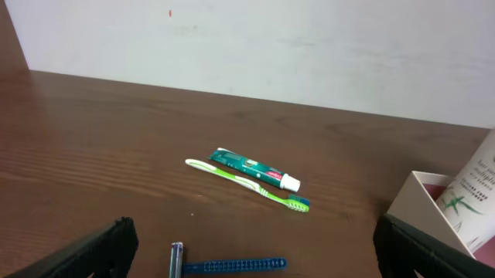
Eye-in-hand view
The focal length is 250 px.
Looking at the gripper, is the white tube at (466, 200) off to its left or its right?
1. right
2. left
1. right
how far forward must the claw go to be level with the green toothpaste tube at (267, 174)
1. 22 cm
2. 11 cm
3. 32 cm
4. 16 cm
1. 22 cm
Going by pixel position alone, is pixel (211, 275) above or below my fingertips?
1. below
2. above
1. below
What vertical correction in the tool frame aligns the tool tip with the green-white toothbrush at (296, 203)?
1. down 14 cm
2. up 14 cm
1. down 14 cm
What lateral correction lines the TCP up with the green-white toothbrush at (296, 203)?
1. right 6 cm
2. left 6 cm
1. right 6 cm
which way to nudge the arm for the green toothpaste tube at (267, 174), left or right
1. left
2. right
2. right
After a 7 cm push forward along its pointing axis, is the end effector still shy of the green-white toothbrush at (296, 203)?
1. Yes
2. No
1. Yes
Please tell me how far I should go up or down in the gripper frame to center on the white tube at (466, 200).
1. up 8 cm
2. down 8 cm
2. down 8 cm
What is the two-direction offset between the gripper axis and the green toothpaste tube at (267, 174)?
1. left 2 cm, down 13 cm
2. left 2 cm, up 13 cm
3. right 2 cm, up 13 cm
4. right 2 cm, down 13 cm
4. right 2 cm, down 13 cm
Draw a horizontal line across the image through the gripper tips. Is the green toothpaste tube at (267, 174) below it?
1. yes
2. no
2. no
